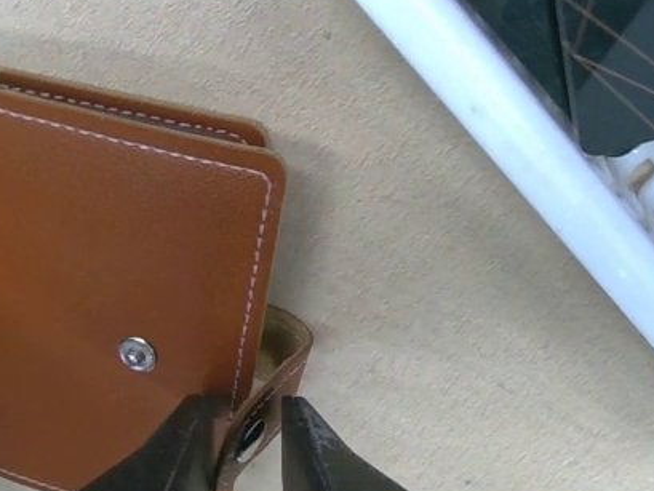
the card holder at (77, 285) depth from viewpoint = 145 millimeters
point (354, 98) depth from viewpoint = 139 millimeters
point (39, 18) depth from viewpoint = 137 millimeters
point (616, 243) depth from viewpoint = 104 millimeters
point (555, 77) depth from viewpoint = 102 millimeters
point (122, 392) depth from viewpoint = 154 millimeters
depth to point (355, 167) = 146 millimeters
range point (555, 77) to the card holder at (77, 285) = 101 millimeters
